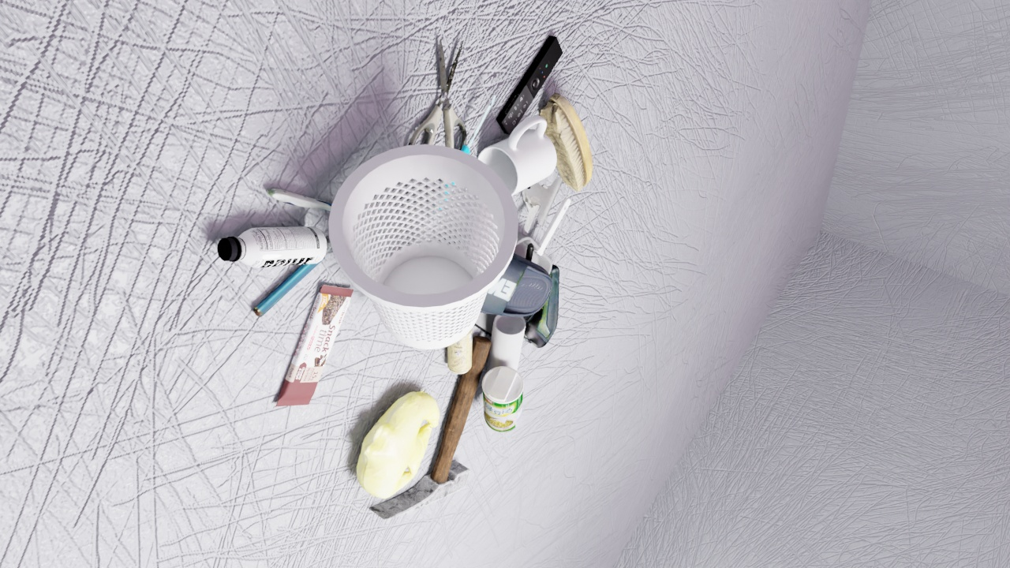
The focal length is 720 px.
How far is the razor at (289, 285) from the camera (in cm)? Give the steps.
Edges: (257, 316), (316, 262)
Physical size across the view ≈ 8.9 cm
Apparent size = sqrt((316 - 257)^2 + (316 - 262)^2) = 80 px
Depth = focal length * physical size / apparent size = 720 * 8.9 / 80 = 80.1 cm
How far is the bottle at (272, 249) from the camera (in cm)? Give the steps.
Edges: (217, 247), (327, 247)
Physical size across the view ≈ 11.3 cm
Apparent size = 327 - 217 = 110 px
Depth = focal length * physical size / apparent size = 720 * 11.3 / 110 = 74.0 cm
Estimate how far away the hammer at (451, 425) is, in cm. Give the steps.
Edges: (490, 342), (382, 518)
Physical size across the view ≈ 33.6 cm
Apparent size = sqrt((490 - 382)^2 + (518 - 342)^2) = 206 px
Depth = focal length * physical size / apparent size = 720 * 33.6 / 206 = 117.4 cm
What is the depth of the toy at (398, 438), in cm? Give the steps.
Edges: (421, 390), (374, 497)
Physical size across the view ≈ 17.1 cm
Apparent size = sqrt((421 - 374)^2 + (497 - 390)^2) = 117 px
Depth = focal length * physical size / apparent size = 720 * 17.1 / 117 = 105.2 cm
